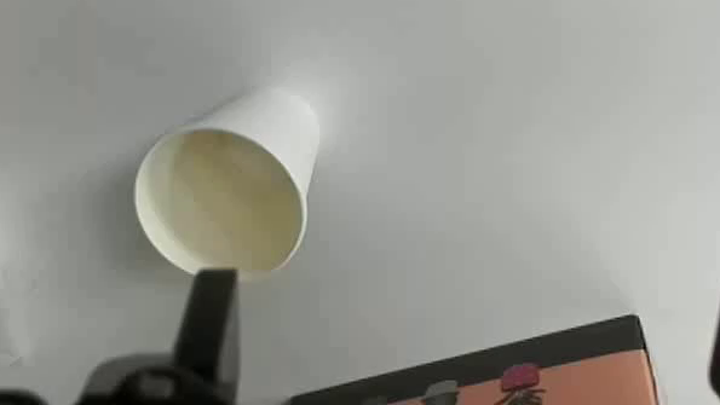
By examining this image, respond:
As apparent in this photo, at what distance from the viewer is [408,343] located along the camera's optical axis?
0.582 meters

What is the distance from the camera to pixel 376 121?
521mm

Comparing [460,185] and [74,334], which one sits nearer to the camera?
[460,185]

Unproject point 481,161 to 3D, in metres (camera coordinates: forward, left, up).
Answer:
(0.521, -0.070, 0.024)

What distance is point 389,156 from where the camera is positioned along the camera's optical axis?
20.84 inches

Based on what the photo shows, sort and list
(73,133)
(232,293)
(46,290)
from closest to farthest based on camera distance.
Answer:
(232,293), (73,133), (46,290)

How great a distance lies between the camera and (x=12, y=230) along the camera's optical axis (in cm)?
59.6

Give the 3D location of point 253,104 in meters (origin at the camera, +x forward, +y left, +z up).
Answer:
(0.495, 0.060, 0.055)

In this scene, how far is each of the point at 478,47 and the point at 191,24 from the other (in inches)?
6.51

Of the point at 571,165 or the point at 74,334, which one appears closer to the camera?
the point at 571,165

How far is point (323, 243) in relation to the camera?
56.1cm

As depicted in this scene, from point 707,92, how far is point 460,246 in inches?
6.41

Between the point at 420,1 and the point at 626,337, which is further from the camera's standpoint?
the point at 626,337

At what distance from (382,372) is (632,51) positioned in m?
0.260

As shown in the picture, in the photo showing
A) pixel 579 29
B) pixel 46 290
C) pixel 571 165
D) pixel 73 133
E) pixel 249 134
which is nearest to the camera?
pixel 249 134

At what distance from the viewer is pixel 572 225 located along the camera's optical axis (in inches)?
20.82

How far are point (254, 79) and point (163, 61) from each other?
0.185 ft

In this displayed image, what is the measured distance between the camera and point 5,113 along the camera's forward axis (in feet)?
1.833

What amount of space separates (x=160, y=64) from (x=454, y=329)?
24.8cm

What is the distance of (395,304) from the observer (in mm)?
571

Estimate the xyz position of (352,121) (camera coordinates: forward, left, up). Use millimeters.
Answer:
(523, 5, 48)

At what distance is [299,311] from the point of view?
58.5 centimetres

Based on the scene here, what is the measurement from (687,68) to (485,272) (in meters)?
0.165
